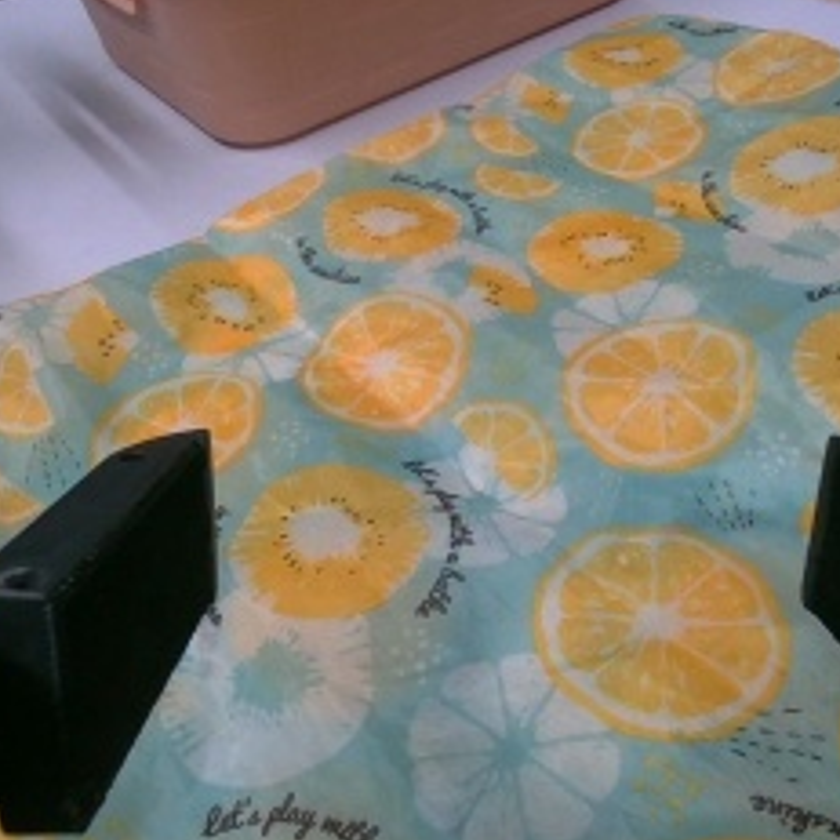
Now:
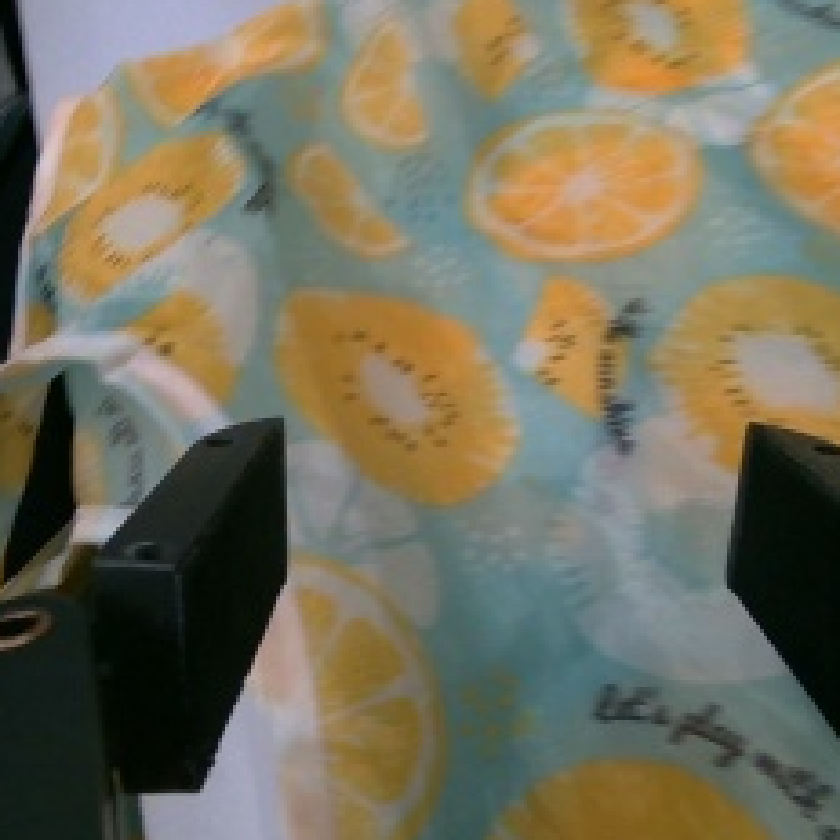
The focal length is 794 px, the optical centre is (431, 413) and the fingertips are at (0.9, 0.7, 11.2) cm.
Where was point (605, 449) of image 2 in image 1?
[204, 625]
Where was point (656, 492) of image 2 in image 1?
[241, 647]
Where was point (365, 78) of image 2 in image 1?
[0, 387]
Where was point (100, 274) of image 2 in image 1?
out of view
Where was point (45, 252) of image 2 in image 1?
out of view
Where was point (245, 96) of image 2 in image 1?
out of view
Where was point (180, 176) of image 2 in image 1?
out of view
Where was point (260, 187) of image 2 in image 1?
out of view
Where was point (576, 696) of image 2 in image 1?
[188, 823]
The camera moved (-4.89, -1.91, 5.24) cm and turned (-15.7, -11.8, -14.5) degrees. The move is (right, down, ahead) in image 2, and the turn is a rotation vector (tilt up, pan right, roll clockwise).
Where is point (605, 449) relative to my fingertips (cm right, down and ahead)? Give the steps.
Same point in image 1: (204, 625)
Lens distortion: small
With the camera's turn undone = (204, 625) rotated by (15.7, 11.8, 14.5) degrees = (360, 361)
Parallax in x = 360 - 605 = -245 px
Pixels from centre = 360 - 431 = -71 px
Depth = (focal length × move right - pixels from centre × move ahead) / parallax = (794 × (-4.89) - (-71) × 5.24) / (-245) = (-3882.66 - (-372.04)) / (-245) = -3510.62 / (-245) = 14.3 cm
Right of the camera = (x - centre x) × depth / focal length = (605 - 431) × 14.3 / 794 = 3.1 cm
Down from the camera = (y - centre y) × depth / focal length = (449 - 413) × 14.3 / 794 = 0.6 cm
From the fingertips = (right, down, depth) - fingertips = (3.1, 0.6, 14.3) - (0.9, 0.7, 11.2) = (2.2, -0.1, 3.1) cm
Would the fingertips close on that exact spot? no
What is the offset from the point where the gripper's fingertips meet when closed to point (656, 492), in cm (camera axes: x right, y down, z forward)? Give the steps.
Same point in image 1: (241, 647)
Lens distortion: small
With the camera's turn undone = (241, 647) rotated by (15.7, 11.8, 14.5) degrees = (389, 390)
Parallax in x = 389 - 656 = -267 px
Pixels from centre = 389 - 431 = -42 px
Depth = (focal length × move right - pixels from centre × move ahead) / parallax = (794 × (-4.89) - (-42) × 5.24) / (-267) = (-3882.66 - (-220.08)) / (-267) = -3662.58 / (-267) = 13.7 cm
Right of the camera = (x - centre x) × depth / focal length = (656 - 431) × 13.7 / 794 = 3.9 cm
Down from the camera = (y - centre y) × depth / focal length = (492 - 413) × 13.7 / 794 = 1.4 cm
From the fingertips = (right, down, depth) - fingertips = (3.9, 1.4, 13.7) - (0.9, 0.7, 11.2) = (3.0, 0.7, 2.5) cm
Would the fingertips close on that exact spot? no
